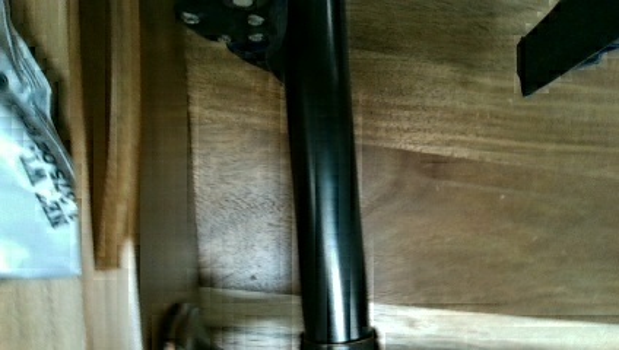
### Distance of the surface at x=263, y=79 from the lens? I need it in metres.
0.208 m

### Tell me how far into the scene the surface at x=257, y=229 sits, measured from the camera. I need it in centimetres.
20.3 cm

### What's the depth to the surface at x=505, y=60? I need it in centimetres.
22.3 cm

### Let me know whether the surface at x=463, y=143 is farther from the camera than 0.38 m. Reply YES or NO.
NO

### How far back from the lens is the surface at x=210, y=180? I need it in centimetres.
20.2 cm

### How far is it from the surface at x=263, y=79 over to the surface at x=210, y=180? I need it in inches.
2.0 in

